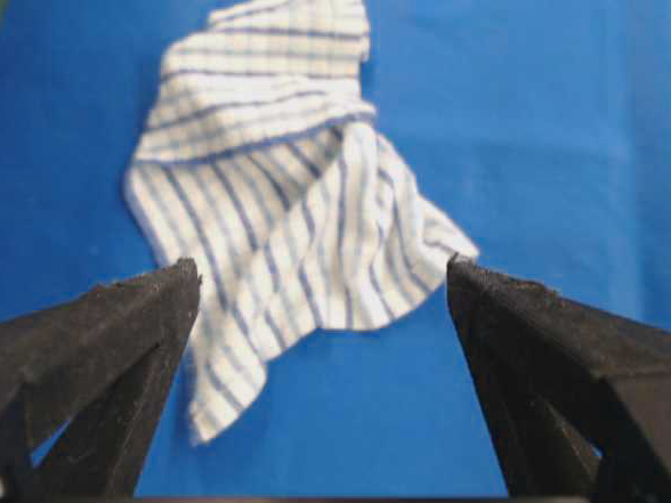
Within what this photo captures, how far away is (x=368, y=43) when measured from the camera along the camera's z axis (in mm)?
499

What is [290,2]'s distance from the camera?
0.508 meters

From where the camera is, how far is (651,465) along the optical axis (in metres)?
0.088

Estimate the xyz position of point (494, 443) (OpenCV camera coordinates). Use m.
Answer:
(0.029, 0.035, 0.135)

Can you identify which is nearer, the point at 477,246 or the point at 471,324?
the point at 471,324

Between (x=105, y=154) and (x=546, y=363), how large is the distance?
422 millimetres

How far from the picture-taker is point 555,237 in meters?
0.435

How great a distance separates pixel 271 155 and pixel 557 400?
374mm

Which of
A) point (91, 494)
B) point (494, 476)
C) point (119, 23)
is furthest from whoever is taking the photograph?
point (119, 23)

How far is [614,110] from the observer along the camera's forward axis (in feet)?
1.549

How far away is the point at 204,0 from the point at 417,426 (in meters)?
0.344

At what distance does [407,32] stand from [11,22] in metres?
0.295

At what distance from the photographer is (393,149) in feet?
1.500

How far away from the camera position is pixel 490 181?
0.454m

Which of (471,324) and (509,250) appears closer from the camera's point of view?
(471,324)

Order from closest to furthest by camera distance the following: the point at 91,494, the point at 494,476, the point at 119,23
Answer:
1. the point at 91,494
2. the point at 494,476
3. the point at 119,23

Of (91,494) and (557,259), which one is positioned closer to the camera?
(91,494)

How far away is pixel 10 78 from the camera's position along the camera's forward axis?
512 millimetres

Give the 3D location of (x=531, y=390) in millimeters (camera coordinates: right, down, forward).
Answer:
(36, 25, 134)

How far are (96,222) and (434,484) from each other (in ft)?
0.844

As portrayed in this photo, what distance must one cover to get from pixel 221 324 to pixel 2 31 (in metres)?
0.299

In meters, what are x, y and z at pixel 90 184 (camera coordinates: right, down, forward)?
(-0.160, -0.044, 0.469)

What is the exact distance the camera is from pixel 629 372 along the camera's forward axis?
0.309 feet
